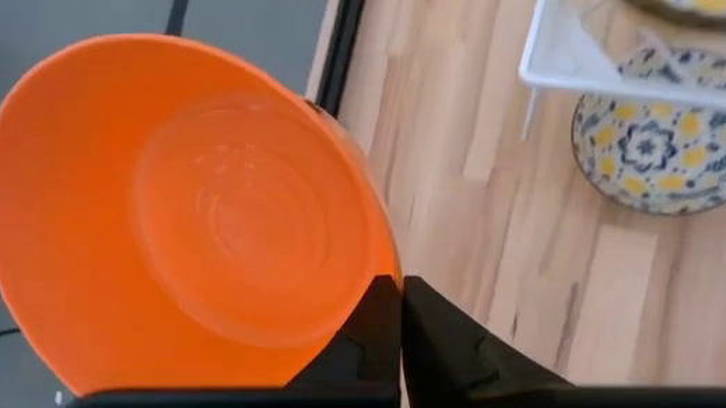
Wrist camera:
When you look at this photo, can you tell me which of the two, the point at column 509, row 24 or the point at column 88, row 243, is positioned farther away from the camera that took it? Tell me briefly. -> The point at column 509, row 24, it's more distant.
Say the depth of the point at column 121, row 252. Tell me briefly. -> The depth is 154 mm.
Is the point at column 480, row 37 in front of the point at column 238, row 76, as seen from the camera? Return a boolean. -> false
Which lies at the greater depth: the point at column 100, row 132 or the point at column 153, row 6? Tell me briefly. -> Farther: the point at column 153, row 6
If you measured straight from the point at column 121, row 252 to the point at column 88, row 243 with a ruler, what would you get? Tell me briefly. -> Best guess: 10 mm.
